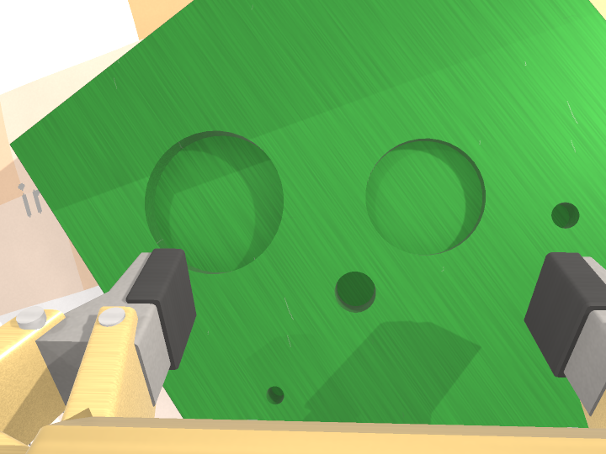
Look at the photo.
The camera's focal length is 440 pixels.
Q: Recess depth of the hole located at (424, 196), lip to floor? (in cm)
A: 0.3 cm
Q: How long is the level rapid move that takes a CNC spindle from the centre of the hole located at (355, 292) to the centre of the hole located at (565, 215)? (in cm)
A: 6.1 cm
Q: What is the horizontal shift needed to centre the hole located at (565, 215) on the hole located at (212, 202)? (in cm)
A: 10.0 cm
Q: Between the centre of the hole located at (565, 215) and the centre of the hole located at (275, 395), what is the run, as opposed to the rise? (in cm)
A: 9.6 cm
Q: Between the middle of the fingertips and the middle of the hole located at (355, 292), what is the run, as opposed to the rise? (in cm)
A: 0.4 cm
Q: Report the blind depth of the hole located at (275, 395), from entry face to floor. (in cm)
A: 0.8 cm
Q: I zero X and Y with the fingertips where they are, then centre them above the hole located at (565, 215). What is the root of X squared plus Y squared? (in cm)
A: 5.8 cm
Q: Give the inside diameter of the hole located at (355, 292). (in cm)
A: 1.2 cm
